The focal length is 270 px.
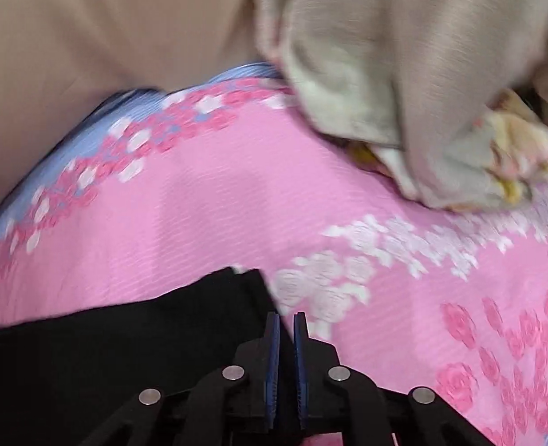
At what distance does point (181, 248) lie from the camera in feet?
0.75

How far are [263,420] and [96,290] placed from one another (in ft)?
0.77

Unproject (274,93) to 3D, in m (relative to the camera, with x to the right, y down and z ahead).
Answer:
(-0.001, -0.169, 0.327)

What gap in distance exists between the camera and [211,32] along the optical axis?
1.043 ft

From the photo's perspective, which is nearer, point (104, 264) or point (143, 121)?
point (104, 264)

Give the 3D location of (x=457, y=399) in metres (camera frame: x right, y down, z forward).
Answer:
(0.120, 0.111, 0.120)

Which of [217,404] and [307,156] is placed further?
[307,156]

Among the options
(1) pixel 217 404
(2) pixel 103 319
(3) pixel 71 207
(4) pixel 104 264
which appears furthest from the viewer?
(3) pixel 71 207

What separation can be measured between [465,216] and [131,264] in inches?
12.06

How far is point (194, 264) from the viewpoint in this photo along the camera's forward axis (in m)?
0.21

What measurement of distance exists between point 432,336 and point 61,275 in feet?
1.21

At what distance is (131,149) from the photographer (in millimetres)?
320

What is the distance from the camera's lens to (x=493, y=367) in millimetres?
125

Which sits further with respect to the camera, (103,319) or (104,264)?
(104,264)

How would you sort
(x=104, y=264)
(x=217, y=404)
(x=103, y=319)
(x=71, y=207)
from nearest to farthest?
(x=217, y=404) → (x=103, y=319) → (x=104, y=264) → (x=71, y=207)

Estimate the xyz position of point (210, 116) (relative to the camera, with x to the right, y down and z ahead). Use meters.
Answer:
(-0.079, -0.134, 0.319)

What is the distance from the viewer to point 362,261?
0.625 feet

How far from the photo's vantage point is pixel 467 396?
4.67 inches

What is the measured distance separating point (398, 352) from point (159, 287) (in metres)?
0.19

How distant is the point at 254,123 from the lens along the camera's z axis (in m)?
0.30

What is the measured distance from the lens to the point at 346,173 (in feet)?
0.80

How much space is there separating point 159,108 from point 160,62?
0.08 meters

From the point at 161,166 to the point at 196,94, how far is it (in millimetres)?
138
